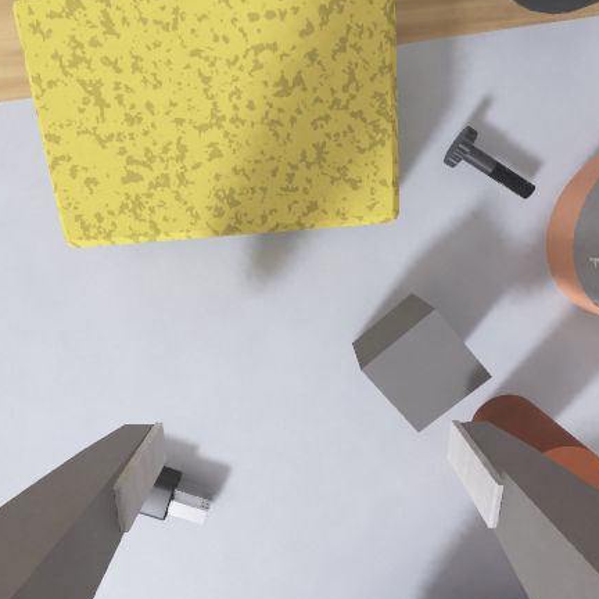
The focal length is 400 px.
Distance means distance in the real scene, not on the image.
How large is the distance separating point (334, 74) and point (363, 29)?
0.011 meters

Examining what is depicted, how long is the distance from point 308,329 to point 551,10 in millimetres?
114

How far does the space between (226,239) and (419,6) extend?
9.3 cm

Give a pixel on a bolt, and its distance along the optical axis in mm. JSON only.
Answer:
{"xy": [485, 162], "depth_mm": 127}

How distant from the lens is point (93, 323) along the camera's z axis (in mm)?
149

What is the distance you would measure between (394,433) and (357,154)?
0.341 ft

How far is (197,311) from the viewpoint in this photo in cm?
14.7

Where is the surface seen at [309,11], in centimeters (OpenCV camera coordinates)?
(0.3, -6.7, 10.0)

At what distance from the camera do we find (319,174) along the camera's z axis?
106mm

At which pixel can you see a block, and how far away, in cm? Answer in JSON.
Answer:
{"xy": [419, 362], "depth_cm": 11.9}

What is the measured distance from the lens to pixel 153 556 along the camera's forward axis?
0.167 meters

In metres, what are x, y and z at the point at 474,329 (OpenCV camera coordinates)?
(0.064, 0.011, 0.145)

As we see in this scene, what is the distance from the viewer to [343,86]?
0.102 m

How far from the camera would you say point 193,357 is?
0.150 meters

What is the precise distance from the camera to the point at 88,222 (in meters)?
0.110

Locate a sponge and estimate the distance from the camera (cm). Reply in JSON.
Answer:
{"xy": [218, 103], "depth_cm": 10.4}

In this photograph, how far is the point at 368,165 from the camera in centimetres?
10.5

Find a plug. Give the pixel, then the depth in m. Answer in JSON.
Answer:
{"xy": [178, 498], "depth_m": 0.151}
